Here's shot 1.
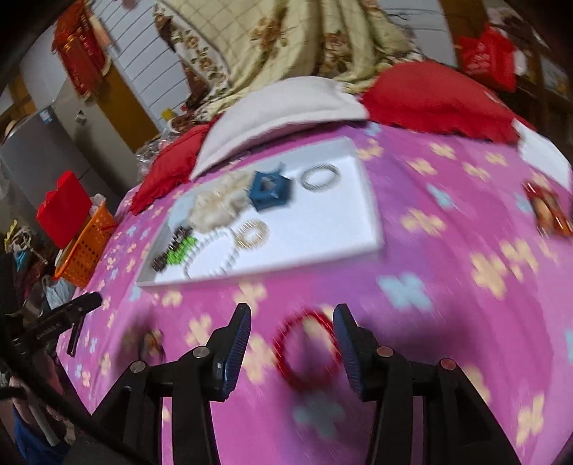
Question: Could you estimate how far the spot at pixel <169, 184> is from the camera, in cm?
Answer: 55cm

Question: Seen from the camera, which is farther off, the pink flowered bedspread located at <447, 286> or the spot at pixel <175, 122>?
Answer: the spot at pixel <175, 122>

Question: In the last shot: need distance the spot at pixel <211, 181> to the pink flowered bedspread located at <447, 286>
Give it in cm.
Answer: 39cm

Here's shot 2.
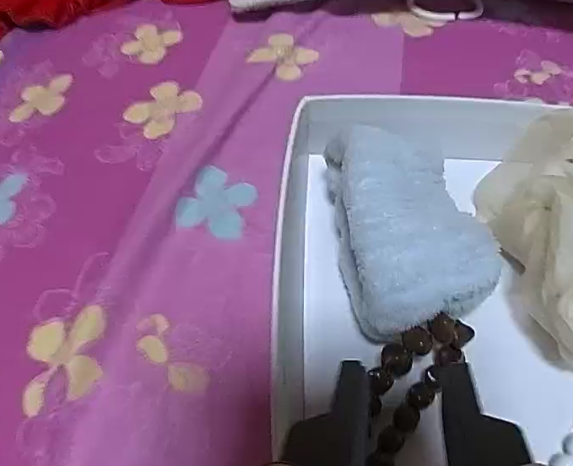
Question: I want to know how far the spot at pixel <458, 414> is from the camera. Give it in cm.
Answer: 9cm

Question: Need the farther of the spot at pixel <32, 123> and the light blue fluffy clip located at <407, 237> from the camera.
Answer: the spot at pixel <32, 123>

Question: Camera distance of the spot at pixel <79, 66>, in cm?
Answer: 29cm

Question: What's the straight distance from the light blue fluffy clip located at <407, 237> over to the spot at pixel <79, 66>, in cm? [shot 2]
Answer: 23cm

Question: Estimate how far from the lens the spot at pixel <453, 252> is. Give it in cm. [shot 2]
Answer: 16cm

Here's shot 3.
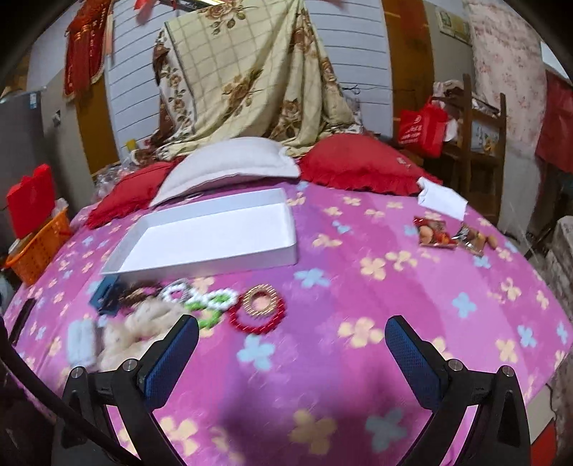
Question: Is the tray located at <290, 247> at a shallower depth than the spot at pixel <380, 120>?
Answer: yes

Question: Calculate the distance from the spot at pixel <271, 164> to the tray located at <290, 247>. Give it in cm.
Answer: 34cm

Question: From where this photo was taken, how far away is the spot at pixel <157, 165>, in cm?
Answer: 63cm

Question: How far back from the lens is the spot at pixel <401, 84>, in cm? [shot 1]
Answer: 30cm

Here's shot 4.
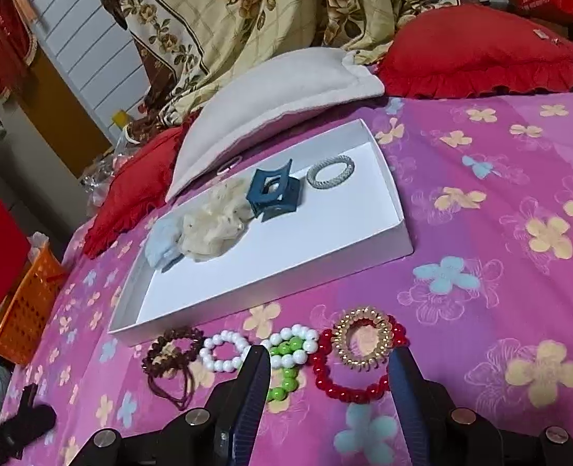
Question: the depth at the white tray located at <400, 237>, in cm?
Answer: 22cm

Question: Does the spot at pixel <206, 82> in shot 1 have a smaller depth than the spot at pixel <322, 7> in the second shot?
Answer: no

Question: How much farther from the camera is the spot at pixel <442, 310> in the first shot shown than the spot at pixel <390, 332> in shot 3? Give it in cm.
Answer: 3cm

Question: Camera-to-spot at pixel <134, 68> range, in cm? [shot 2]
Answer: 28cm

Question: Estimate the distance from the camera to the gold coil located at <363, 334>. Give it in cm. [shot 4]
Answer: 20cm

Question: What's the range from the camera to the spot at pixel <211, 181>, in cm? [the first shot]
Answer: 37cm

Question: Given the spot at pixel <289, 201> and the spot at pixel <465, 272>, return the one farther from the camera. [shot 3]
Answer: the spot at pixel <289, 201>

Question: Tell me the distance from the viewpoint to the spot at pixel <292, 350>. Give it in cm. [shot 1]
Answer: 17cm

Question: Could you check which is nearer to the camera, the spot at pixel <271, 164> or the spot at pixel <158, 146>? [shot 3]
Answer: the spot at pixel <271, 164>

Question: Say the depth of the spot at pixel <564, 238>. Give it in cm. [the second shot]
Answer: 16cm

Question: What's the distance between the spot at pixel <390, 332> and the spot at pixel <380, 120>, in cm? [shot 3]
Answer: 140cm

